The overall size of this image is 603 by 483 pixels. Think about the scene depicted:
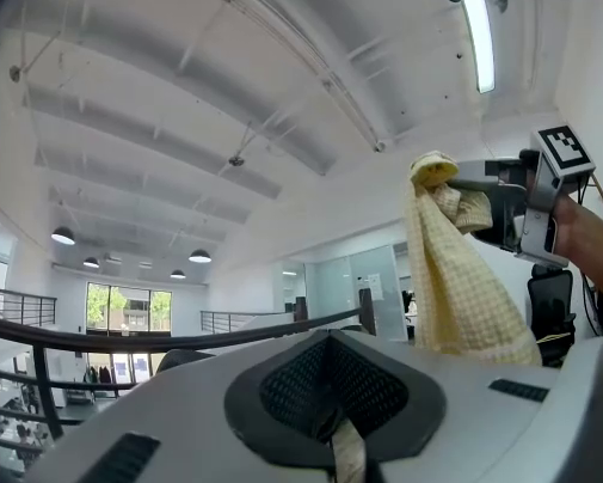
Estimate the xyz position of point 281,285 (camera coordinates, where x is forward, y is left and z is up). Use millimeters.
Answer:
(4690, 543, -1144)

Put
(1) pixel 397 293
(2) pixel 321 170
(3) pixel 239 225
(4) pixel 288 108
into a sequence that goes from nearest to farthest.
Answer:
1. (4) pixel 288 108
2. (2) pixel 321 170
3. (1) pixel 397 293
4. (3) pixel 239 225

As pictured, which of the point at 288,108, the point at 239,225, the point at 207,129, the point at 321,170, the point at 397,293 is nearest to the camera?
the point at 288,108

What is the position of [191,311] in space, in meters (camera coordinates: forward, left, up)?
(6.371, 4.321, -2.689)

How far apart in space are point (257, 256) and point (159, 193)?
2.845 m

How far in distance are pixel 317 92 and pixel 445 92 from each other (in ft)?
5.803

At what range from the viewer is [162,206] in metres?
4.071

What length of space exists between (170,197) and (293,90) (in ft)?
12.046

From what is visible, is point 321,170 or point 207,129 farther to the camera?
point 321,170

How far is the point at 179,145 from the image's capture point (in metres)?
2.708

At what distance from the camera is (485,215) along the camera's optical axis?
144mm

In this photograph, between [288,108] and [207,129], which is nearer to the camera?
[288,108]

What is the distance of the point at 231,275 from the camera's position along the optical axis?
573.6cm

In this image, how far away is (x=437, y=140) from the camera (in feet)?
6.640

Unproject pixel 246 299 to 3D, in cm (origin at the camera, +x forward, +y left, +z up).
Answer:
(506.0, 160.4, -166.5)

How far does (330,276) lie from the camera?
5456 millimetres

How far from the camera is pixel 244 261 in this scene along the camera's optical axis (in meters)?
5.059

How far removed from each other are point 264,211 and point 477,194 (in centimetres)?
474.0

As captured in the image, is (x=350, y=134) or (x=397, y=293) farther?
(x=397, y=293)

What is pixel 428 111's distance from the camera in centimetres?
189.9

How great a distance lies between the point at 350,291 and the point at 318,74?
488.1 centimetres

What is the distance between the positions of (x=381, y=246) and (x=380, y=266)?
519 mm

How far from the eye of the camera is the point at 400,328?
3.870 m
